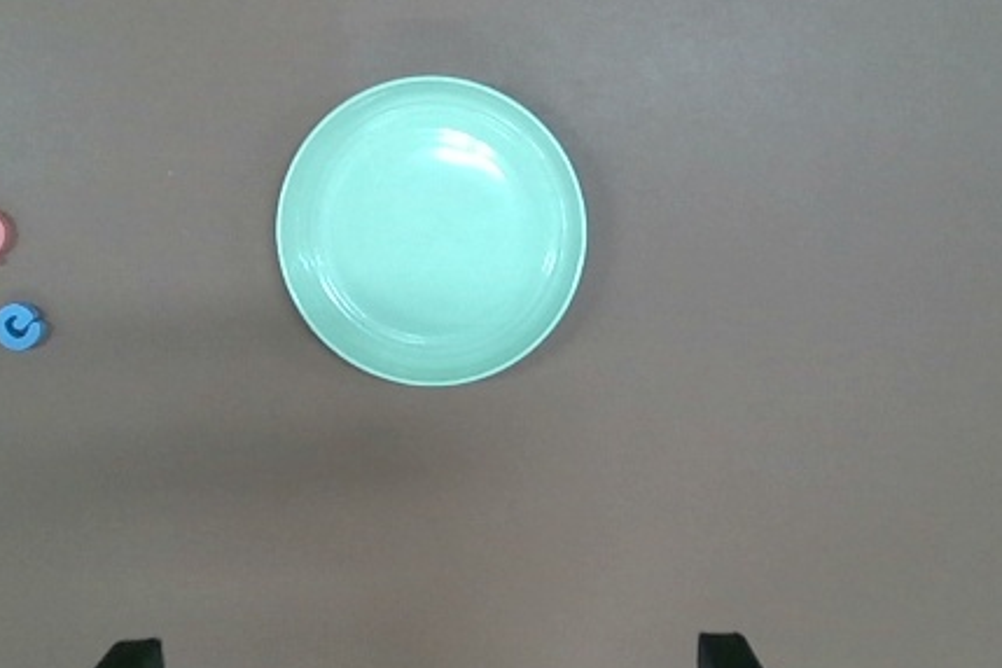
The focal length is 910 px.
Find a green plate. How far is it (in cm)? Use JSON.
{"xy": [430, 232], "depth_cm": 60.0}
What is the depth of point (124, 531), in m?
0.641
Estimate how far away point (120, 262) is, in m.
0.608
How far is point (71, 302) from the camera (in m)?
0.613
